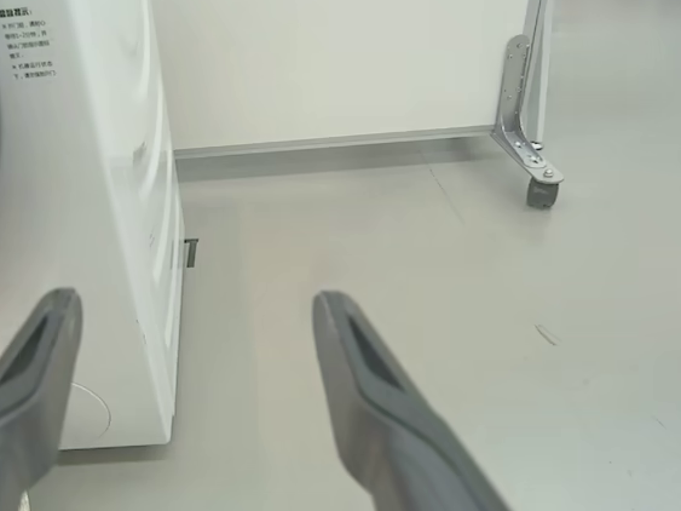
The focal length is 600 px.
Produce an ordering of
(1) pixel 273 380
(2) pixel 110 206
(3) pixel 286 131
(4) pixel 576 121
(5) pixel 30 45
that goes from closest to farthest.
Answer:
(5) pixel 30 45 → (2) pixel 110 206 → (1) pixel 273 380 → (3) pixel 286 131 → (4) pixel 576 121

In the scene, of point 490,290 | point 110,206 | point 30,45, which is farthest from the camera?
point 490,290

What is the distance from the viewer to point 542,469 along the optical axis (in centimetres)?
61.5

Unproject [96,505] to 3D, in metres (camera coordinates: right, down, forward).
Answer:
(-0.233, 0.246, 0.527)

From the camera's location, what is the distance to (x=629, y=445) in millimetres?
648

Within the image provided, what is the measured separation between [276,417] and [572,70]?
1275mm

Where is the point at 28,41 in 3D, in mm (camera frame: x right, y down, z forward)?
(-192, -137, 343)

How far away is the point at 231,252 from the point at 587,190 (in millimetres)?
580

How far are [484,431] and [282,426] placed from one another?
203mm

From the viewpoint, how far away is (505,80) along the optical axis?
3.559 feet

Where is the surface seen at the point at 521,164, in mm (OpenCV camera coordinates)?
(274, -142, 1054)

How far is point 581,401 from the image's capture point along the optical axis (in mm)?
693

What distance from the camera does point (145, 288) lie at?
492 mm

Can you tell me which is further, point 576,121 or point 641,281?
point 576,121

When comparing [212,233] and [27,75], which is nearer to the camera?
[27,75]

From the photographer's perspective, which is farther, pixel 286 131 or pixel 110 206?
pixel 286 131

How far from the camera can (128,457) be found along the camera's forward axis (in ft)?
1.902

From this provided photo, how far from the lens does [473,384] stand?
70.4 centimetres

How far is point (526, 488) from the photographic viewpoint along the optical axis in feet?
1.949

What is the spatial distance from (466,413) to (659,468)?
0.171 m

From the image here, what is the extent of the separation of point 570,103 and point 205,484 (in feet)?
3.862

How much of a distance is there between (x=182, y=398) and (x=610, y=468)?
1.407 feet

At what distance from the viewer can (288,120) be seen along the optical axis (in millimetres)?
1042
